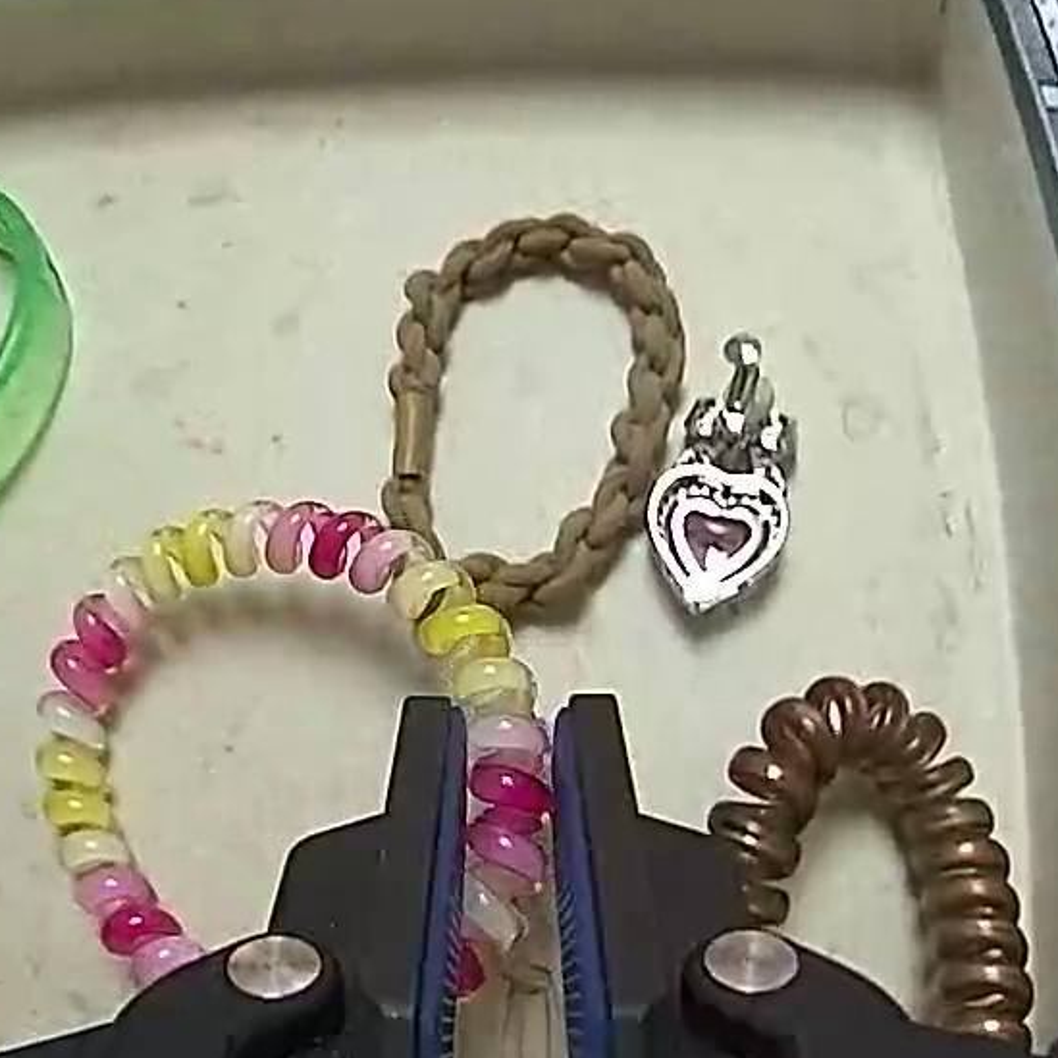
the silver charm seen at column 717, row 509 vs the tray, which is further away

The tray.

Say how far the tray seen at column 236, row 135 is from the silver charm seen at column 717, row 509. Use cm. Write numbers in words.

Eleven centimetres.

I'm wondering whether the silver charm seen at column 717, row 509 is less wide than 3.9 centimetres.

Yes.

